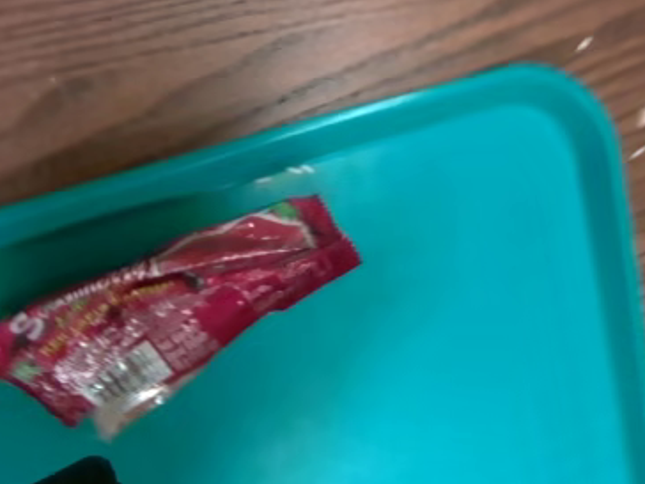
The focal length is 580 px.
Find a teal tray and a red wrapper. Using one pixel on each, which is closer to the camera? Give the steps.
Teal tray: at (404, 452), depth ≈ 28.0 cm
Red wrapper: at (105, 344), depth ≈ 21.4 cm
Compare the depths: 21.4 < 28.0
Answer: red wrapper
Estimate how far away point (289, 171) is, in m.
0.24
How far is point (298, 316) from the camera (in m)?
0.25
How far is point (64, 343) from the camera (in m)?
0.21
